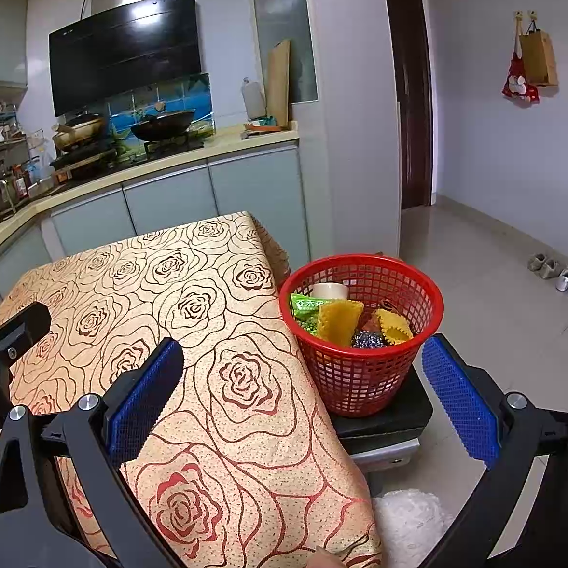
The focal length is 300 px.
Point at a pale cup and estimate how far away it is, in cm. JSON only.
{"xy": [330, 288], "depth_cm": 40.1}
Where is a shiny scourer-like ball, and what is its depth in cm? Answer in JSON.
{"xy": [365, 339], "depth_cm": 34.6}
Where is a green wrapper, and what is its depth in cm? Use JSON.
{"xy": [305, 304], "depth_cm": 37.4}
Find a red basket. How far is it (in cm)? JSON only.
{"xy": [367, 380], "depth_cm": 32.3}
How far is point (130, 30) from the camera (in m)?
0.98
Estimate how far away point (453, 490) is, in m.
0.56
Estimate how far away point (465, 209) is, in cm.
206.7
